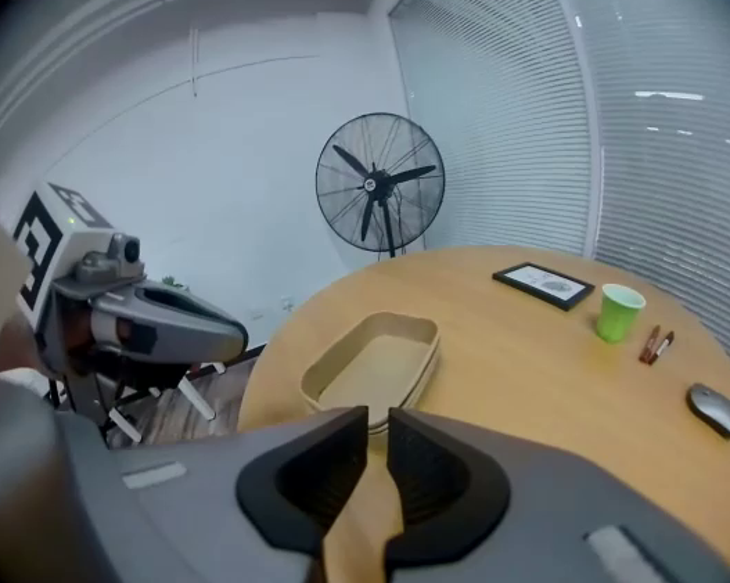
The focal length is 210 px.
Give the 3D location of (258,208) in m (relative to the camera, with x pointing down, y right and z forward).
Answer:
(-0.567, -0.723, 1.308)

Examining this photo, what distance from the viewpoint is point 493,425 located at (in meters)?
0.176

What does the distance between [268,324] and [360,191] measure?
1.208 metres

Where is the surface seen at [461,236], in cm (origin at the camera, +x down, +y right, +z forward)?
(-33.2, 56.5, 114.3)

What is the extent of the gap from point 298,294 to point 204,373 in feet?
3.667

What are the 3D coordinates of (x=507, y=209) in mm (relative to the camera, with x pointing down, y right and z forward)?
(-386, 646, 813)

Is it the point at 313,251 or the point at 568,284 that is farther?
the point at 313,251

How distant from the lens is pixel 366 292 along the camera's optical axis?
0.548 meters

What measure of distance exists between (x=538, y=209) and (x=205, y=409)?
82.90 inches

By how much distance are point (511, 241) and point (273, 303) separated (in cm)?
160.3

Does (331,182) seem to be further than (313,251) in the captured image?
No

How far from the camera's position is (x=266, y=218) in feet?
4.430

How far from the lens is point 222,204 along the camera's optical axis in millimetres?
1216

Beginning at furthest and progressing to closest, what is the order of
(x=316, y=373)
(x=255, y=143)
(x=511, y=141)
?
(x=255, y=143) → (x=511, y=141) → (x=316, y=373)

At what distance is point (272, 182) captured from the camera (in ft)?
4.203

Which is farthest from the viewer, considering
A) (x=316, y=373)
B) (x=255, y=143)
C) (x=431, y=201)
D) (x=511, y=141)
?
(x=255, y=143)

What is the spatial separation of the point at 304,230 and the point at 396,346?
137.4cm

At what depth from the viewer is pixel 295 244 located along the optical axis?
1.479 m

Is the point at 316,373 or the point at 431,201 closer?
the point at 316,373

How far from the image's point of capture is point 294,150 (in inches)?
49.26

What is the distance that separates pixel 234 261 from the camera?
4.477 feet

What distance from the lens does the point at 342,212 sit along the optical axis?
125.8 cm

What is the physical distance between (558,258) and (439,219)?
0.863 metres
